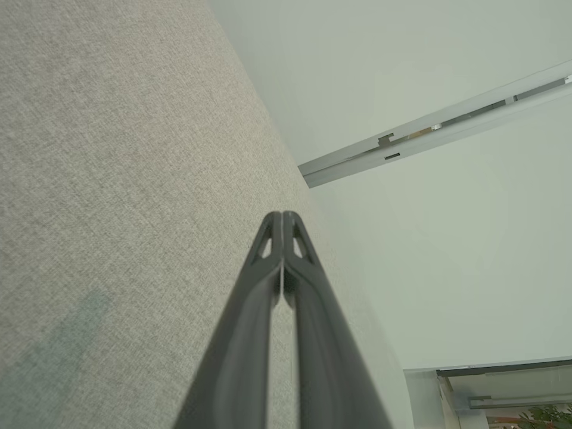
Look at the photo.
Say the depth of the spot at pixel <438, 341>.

Maybe 108.0 centimeters.

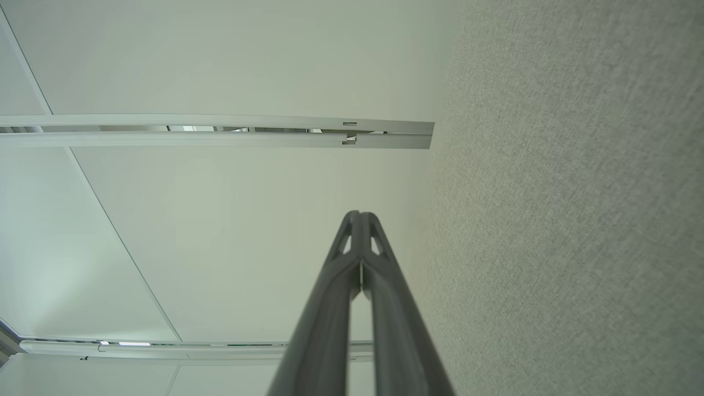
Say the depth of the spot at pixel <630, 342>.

Maybe 12.1 centimeters.

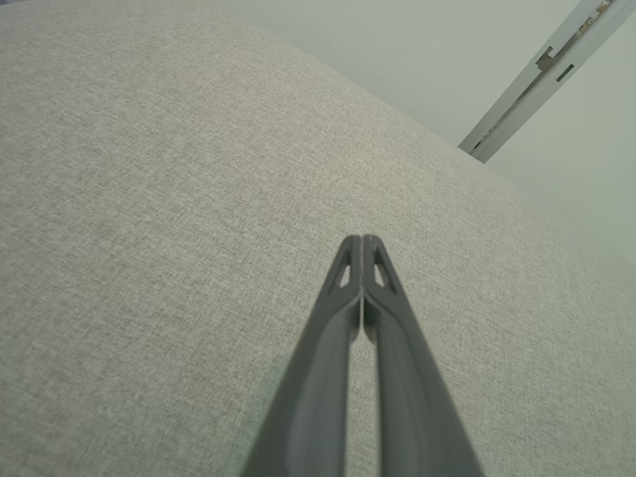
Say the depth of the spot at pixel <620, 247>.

Maybe 70.3 centimeters.

